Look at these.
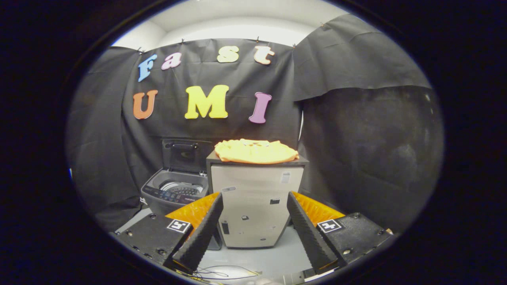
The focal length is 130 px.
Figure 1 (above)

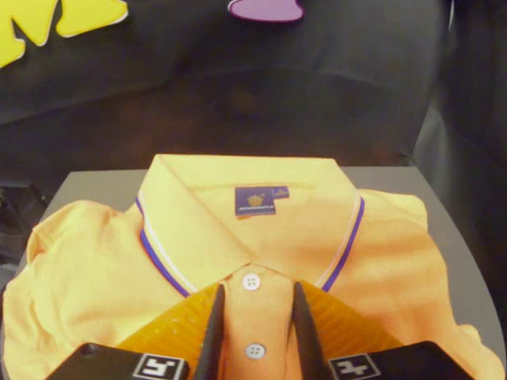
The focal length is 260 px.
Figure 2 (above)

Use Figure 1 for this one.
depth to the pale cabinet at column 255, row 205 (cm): 46.4
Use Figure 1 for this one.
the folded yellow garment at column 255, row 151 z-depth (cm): 48.5
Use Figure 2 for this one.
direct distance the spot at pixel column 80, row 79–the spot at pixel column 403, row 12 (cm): 66.3
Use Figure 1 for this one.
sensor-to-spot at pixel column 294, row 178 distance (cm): 45.1
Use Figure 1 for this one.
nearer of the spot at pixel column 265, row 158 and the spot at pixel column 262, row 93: spot at pixel column 265, row 158
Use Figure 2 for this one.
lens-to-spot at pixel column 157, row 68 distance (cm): 44.1
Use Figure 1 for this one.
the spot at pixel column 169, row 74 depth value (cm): 77.5
